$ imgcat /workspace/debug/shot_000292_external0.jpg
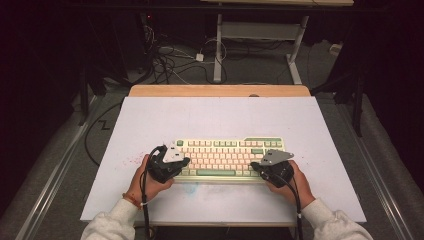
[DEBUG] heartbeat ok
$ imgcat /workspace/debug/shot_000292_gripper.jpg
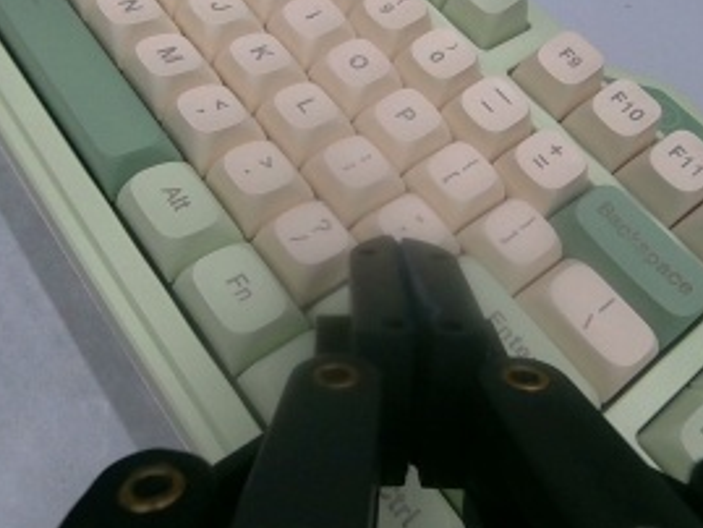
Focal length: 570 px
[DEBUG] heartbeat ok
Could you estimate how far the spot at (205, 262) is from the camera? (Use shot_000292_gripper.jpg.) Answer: Maybe 10.7cm.
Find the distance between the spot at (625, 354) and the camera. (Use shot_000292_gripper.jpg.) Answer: 11.1cm from the camera.
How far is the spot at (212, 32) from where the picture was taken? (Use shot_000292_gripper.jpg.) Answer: Somewhere near 13.7cm.
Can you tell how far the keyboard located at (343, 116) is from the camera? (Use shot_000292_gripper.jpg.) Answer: About 13.1cm.
